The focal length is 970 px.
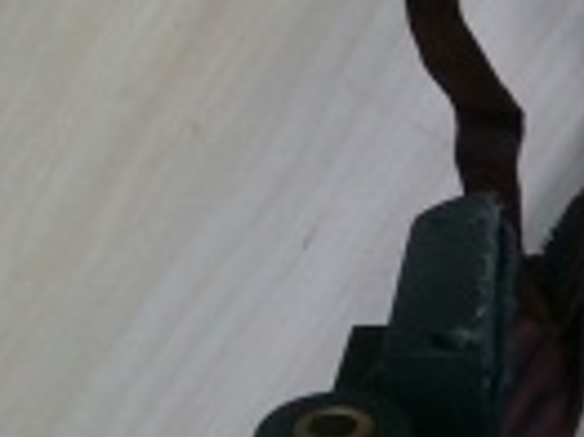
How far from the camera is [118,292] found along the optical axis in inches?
12.57

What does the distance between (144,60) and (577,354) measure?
16.6 centimetres

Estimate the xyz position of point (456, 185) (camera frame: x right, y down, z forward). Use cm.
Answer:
(4.9, -1.0, 28.1)

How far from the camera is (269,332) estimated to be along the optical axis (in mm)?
298

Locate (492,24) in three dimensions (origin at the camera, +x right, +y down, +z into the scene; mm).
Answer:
(59, -58, 282)

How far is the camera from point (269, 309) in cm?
29.9

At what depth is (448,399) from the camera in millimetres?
78

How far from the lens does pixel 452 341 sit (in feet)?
0.26

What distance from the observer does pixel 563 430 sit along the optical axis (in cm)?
25.7

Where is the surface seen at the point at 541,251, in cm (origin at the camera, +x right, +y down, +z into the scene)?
(6.9, 0.9, 26.1)

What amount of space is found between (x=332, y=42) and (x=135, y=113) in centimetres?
6.8

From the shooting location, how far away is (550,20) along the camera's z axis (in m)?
0.28

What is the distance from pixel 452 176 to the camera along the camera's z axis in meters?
0.28

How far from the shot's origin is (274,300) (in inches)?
11.75

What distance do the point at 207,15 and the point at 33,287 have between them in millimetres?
102

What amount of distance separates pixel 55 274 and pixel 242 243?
0.210 ft
